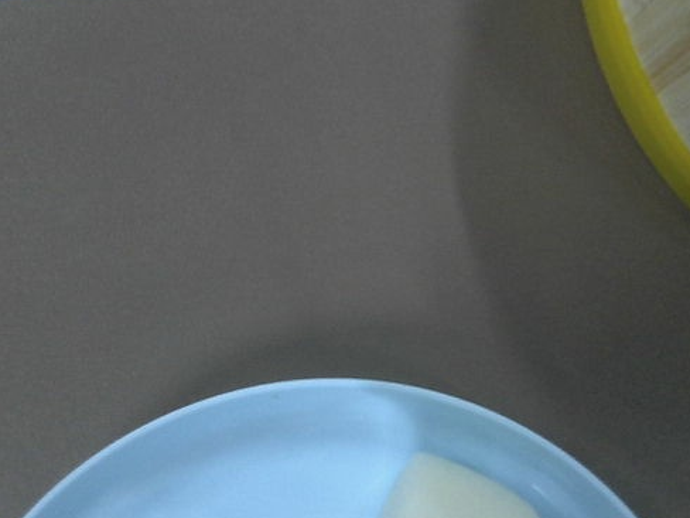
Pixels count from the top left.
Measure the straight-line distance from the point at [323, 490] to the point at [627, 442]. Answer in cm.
8.1cm.
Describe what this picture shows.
A light blue plate holding a pale, cream-colored piece sits at the bottom of a gray surface, with part of a yellow-rimmed round item with a wood-like interior in the top right corner.
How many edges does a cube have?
A cube has twelve edges.
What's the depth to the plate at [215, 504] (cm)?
16.4cm.
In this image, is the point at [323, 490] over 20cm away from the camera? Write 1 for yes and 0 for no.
0
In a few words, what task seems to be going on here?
Possibly handling food or dishes
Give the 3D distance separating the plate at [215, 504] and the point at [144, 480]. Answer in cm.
1.8cm.
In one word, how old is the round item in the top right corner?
Unknown
